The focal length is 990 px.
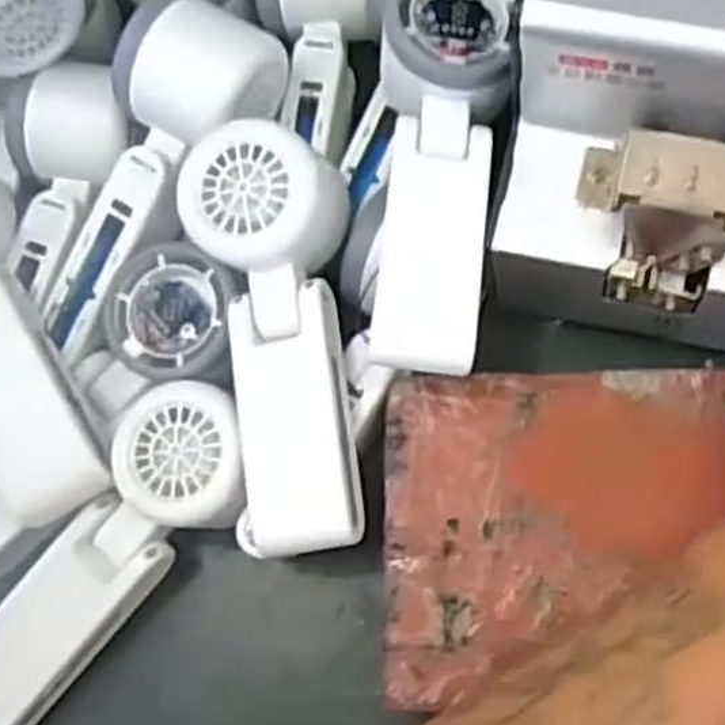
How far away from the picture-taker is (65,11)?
17.28 inches

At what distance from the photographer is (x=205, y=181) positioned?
393mm

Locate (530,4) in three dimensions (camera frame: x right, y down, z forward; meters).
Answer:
(0.056, -0.120, 0.324)

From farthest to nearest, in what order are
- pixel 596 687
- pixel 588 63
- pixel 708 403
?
pixel 708 403 → pixel 588 63 → pixel 596 687

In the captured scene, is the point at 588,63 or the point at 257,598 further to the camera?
the point at 257,598

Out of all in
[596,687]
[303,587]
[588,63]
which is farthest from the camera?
[303,587]

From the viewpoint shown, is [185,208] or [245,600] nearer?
[185,208]

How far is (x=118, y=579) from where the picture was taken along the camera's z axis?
1.353 ft

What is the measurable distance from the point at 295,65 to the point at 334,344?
13.5 centimetres

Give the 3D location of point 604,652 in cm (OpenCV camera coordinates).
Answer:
(7.4, 8.8, 29.5)

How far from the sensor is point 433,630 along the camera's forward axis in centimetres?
38.0

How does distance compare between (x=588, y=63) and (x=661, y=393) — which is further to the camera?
(x=661, y=393)

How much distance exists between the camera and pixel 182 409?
406 mm

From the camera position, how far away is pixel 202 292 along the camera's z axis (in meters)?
0.420

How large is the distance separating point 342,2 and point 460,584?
271mm

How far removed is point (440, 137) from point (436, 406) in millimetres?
108

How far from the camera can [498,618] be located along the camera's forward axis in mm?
377

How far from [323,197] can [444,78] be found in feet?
0.219

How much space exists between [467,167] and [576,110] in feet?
0.159

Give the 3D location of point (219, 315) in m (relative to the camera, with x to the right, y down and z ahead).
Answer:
(-0.057, -0.020, 0.414)

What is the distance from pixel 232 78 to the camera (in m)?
0.414

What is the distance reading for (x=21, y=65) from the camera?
1.443 ft

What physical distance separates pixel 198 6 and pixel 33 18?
0.233 ft
